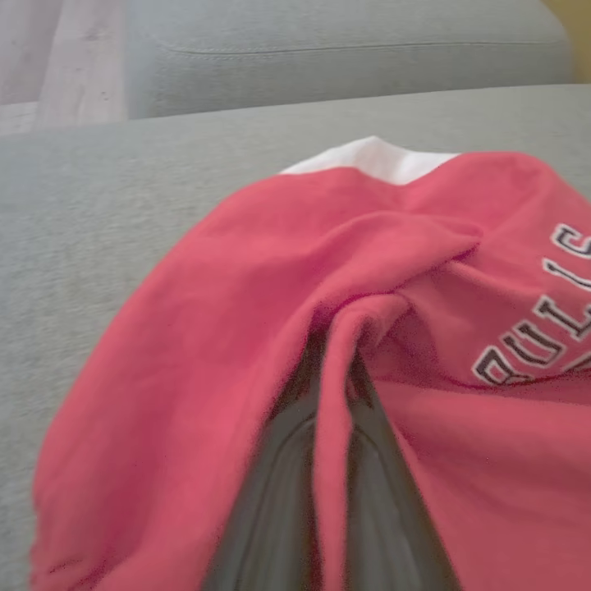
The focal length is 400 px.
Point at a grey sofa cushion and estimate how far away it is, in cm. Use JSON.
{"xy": [222, 54], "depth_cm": 39.4}
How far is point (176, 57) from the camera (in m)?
0.39
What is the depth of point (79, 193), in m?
0.20
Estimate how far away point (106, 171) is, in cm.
20.6
